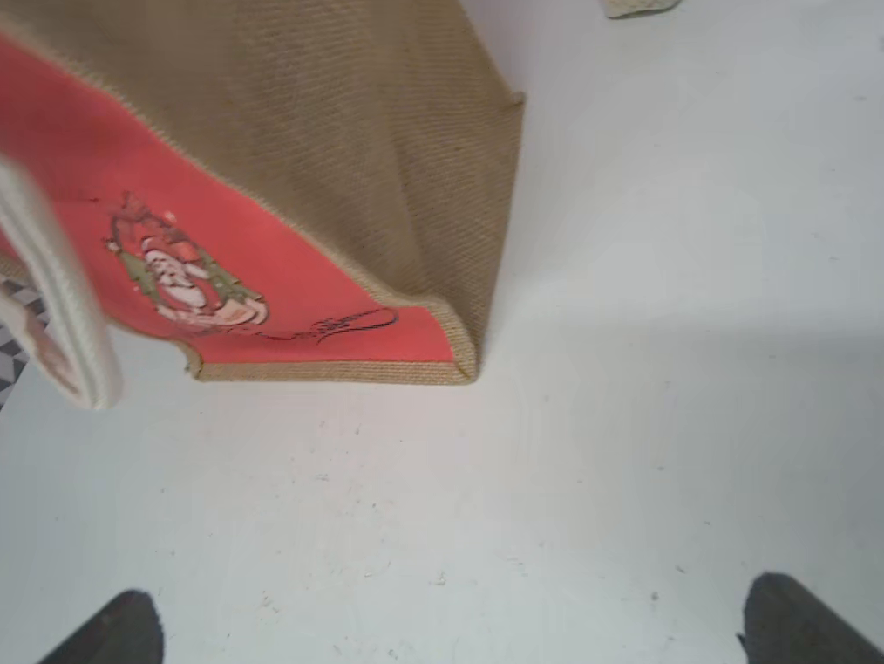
(1) how far ahead of the gripper tips is the bag at (223, 122) along its axis
Tell me briefly.
Solution: 133 millimeters in the pointing direction.
(2) Left or right: where is the bag at (223, 122) relative to the jaws? Tell me briefly.
Solution: The answer is left.
(3) Which direction along the image's vertical axis must the gripper shift to point at the bag at (223, 122)? Tell me briefly.
Solution: Up, in the camera frame.
